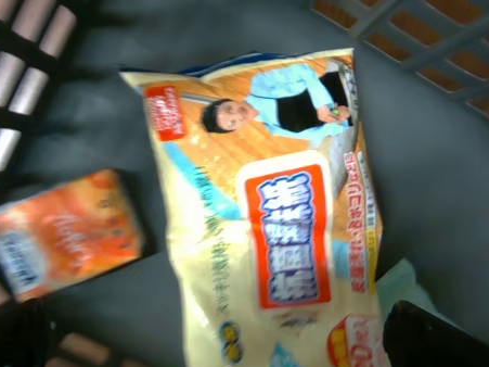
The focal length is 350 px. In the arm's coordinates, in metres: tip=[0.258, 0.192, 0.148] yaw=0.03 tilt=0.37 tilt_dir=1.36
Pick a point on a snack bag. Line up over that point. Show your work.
Snack bag: at (273, 229)
Where the gripper would land: (196, 243)
Gap right in the image: about 0.040 m
Gap up in the image: about 0.008 m
Image right, in the arm's axes = (cos(yaw), sin(yaw)) = (cos(0.03), sin(0.03)) = (1.000, 0.030)
Image up, in the arm's axes = (-sin(yaw), cos(yaw)) = (-0.030, 1.000)
Move = gap right * image right + gap up * image up = 0.040 * (1.000, 0.030) + 0.008 * (-0.030, 1.000) = (0.040, 0.009) m
Goal = tip + move = (0.258, 0.192) + (0.040, 0.009) = (0.298, 0.201) m
Distance to move = sqrt(0.040^2 + 0.009^2) = 0.041 m
Lined up to begin with (within 0.02 m)? 0.041 >= 0.02, so no
